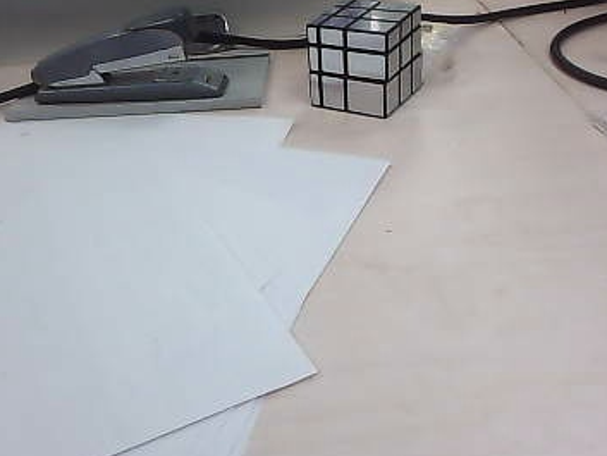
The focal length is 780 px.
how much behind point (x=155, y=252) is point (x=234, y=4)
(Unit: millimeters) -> 229
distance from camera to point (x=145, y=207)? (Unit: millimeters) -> 432
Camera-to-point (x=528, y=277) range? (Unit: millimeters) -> 353
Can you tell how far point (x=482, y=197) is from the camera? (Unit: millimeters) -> 413
